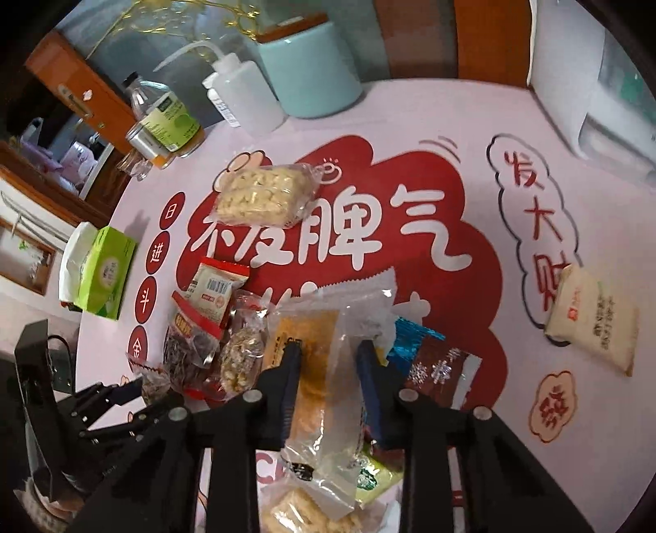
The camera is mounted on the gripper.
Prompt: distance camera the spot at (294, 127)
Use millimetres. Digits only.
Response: 281

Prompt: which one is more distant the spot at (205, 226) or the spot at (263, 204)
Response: spot at (205, 226)

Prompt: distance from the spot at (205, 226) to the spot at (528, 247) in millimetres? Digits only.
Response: 330

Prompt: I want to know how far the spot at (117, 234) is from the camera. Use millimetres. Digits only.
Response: 271

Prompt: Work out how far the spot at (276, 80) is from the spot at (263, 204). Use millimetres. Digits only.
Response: 176

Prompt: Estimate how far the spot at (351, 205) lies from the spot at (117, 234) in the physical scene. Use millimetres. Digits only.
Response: 342

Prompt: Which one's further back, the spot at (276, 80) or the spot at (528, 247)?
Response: spot at (276, 80)

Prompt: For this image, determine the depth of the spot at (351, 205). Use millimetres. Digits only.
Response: 215

